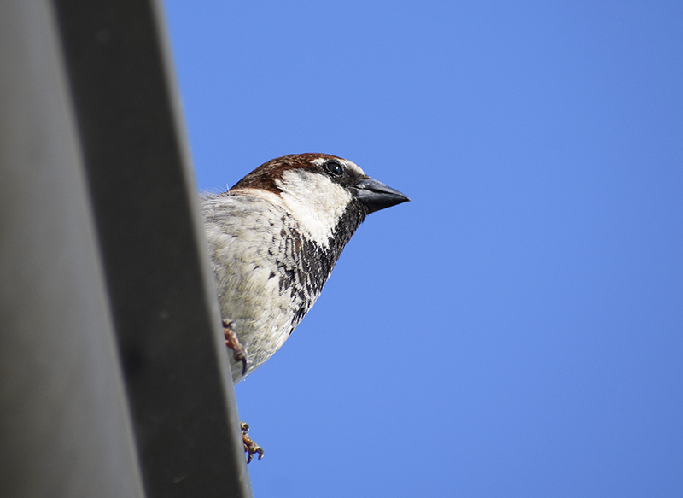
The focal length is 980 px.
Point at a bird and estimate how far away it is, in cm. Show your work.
Location: (282, 248)
Endpoints: (246, 448), (330, 155)
Span in the image = √((330 - 246)² + (448 - 155)²) = 305 px
Actual span ≈ 6.7 cm
Distance from the camera = focal length · actual span / span in the image = 980 · 6.7 / 305 = 21.5 cm
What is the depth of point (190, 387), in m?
0.13
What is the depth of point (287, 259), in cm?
21.3
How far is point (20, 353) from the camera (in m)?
0.11
